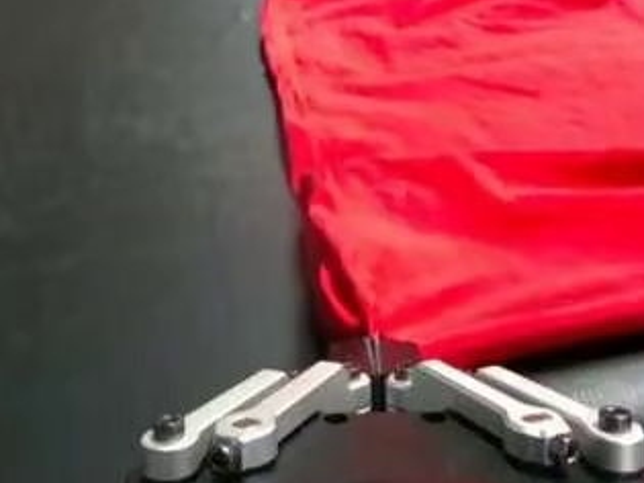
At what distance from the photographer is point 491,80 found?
36.4 centimetres

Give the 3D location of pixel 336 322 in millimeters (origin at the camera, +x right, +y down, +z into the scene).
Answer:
(6, 31, 263)

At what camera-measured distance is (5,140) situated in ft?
1.21

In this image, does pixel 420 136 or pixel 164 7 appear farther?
pixel 164 7

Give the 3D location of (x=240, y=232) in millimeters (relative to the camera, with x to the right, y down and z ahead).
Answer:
(-36, -5, 303)

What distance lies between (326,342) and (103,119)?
202mm

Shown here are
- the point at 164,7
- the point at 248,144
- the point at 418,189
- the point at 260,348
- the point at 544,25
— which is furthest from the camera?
the point at 164,7

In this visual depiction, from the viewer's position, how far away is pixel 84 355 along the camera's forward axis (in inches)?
10.23

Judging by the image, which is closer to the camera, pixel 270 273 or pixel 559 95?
pixel 270 273

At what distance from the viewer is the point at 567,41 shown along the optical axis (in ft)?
1.29

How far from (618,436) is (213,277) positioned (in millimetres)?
173

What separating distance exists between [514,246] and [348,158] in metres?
0.09

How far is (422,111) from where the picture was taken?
13.71 inches

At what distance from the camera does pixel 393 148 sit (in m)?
0.32

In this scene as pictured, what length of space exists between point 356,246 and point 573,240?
0.09 meters

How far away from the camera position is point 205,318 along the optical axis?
0.27 metres

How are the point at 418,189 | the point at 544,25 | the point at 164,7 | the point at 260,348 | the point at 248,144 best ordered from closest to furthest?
the point at 260,348, the point at 418,189, the point at 248,144, the point at 544,25, the point at 164,7

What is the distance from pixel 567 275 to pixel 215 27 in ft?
0.98

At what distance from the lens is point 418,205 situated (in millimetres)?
295

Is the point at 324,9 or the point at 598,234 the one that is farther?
the point at 324,9

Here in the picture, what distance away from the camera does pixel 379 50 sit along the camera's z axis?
400mm

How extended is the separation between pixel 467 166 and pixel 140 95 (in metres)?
0.20

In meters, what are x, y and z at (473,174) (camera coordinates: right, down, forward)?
(0.068, -0.030, 0.299)
